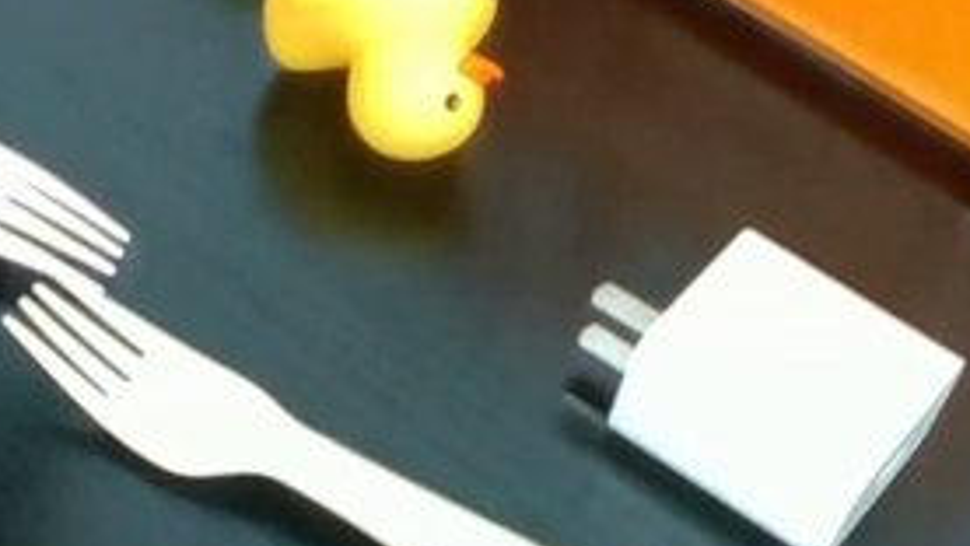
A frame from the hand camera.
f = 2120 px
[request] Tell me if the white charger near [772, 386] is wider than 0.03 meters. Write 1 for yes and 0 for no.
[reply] 1
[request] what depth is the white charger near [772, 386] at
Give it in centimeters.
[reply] 40.8 centimeters
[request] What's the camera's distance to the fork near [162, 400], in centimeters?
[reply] 41.1 centimeters
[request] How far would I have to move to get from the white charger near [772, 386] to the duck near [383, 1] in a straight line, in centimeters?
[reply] 11.9 centimeters
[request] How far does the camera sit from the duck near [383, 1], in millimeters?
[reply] 446 millimeters
